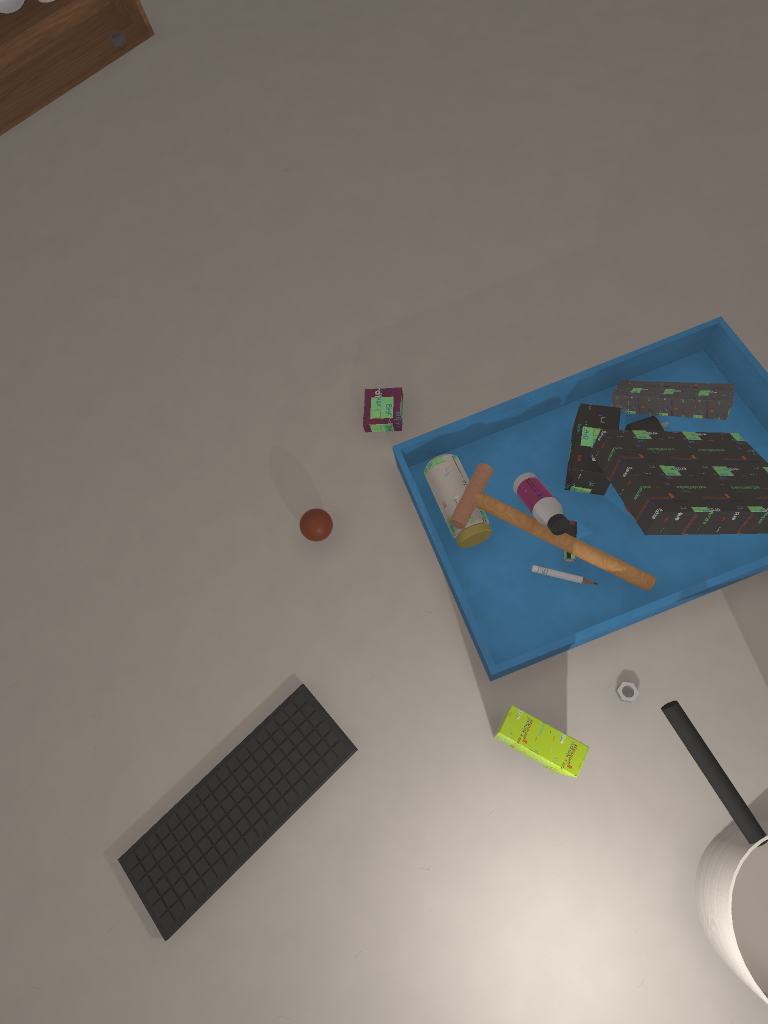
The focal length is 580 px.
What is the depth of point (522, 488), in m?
0.920
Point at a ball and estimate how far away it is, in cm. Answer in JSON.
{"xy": [316, 524], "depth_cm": 96.1}
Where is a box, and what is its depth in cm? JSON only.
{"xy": [582, 445], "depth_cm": 92.0}
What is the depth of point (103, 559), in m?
1.053
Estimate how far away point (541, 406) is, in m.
1.013
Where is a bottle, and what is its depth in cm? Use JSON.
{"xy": [541, 503], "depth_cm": 87.4}
